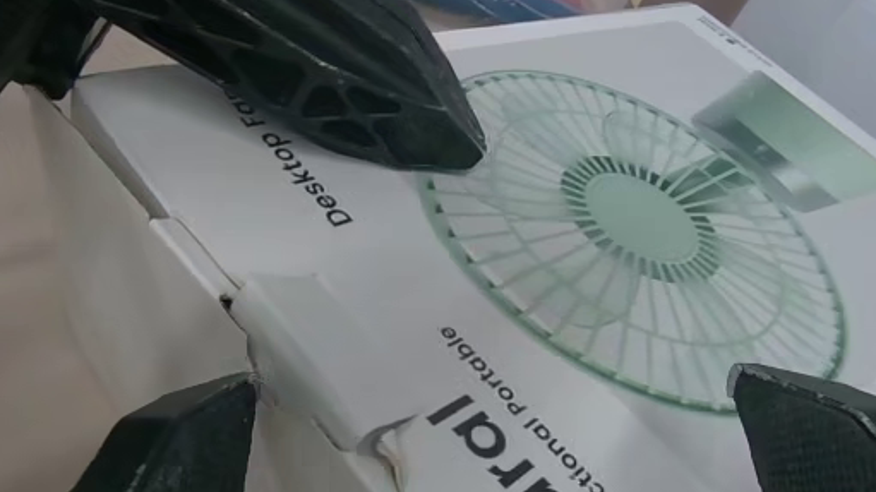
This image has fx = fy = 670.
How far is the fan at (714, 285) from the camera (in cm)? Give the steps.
Actual span ≈ 9.0 cm
Endpoints: (479, 168), (842, 349)
Span in the image = √((842 - 479)² + (349 - 168)²) = 406 px
Depth = focal length · actual span / span in the image = 670 · 9.0 / 406 = 14.9 cm
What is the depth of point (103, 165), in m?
0.122
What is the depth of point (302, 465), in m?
0.106
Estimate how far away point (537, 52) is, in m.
0.190
